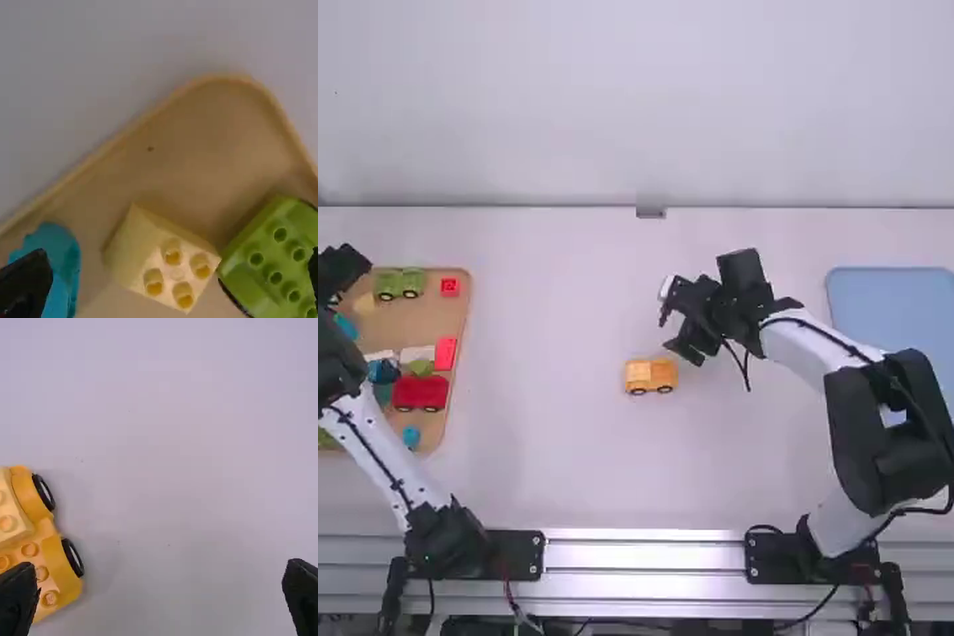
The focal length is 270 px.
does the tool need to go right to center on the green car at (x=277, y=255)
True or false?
true
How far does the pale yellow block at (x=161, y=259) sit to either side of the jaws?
0.4 in to the left, approximately.
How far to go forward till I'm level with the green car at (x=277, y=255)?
The green car at (x=277, y=255): 1.2 in.
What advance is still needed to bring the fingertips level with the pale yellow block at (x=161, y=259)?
0.9 in along the approach axis.
